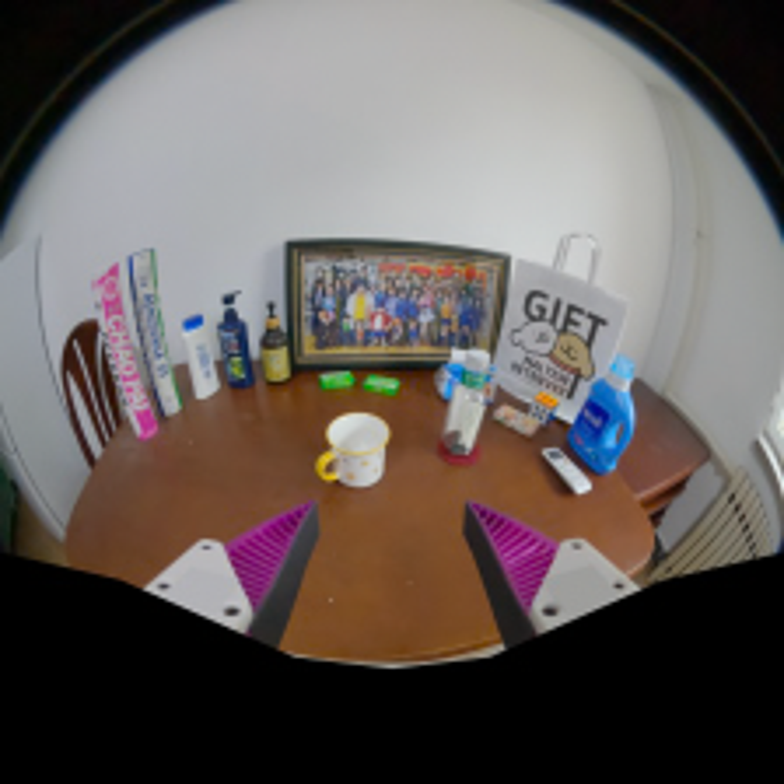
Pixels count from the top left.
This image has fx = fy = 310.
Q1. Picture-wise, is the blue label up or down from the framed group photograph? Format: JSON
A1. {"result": "down"}

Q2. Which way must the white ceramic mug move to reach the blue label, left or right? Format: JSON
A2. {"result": "right"}

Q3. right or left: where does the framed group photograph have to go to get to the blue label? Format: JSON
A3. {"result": "right"}

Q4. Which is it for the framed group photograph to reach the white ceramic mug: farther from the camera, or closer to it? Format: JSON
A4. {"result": "closer"}

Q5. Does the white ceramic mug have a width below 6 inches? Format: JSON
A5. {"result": true}

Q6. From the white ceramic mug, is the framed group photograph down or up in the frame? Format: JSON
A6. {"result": "up"}

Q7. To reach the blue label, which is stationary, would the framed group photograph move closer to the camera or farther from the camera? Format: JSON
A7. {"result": "closer"}

